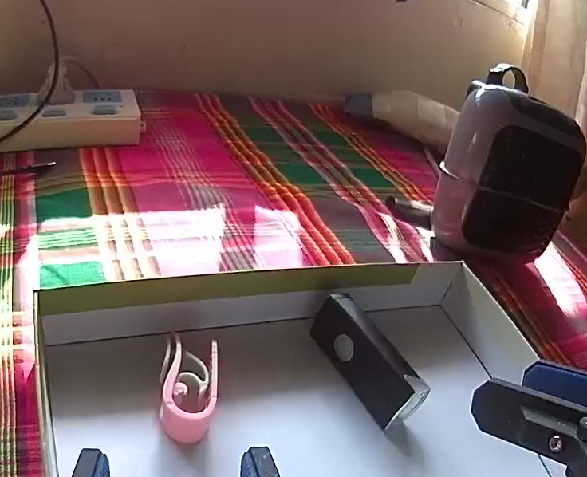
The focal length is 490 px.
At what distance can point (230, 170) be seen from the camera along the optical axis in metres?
0.39

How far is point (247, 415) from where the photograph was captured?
0.20 meters

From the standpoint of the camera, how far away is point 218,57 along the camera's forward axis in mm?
514

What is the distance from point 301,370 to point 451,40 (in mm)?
554

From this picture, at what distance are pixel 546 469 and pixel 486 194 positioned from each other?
7.45 inches

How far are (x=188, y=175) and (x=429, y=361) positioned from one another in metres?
0.21

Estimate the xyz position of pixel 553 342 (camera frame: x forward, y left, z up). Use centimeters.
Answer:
(32.3, -19.5, -6.4)

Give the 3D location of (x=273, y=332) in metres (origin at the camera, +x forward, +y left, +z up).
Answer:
(0.245, 0.010, -0.047)

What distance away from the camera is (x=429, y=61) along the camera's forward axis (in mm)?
618

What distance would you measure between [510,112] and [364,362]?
0.21 m

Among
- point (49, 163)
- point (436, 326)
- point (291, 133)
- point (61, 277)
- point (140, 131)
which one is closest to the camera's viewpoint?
point (61, 277)

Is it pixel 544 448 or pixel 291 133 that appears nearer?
pixel 544 448

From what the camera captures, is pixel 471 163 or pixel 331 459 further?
pixel 471 163

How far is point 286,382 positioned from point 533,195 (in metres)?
0.25

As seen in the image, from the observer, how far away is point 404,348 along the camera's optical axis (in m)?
0.27

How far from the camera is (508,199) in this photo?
34.3 centimetres

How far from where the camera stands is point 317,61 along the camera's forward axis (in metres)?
0.56

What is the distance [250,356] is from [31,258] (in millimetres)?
134

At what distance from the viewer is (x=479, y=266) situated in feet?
1.21

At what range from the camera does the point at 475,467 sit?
0.694ft

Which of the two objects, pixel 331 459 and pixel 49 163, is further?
pixel 49 163

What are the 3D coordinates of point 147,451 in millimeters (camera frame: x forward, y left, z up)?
(172, 55, -83)

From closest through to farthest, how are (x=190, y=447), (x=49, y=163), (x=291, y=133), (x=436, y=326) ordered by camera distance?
(x=190, y=447), (x=436, y=326), (x=49, y=163), (x=291, y=133)
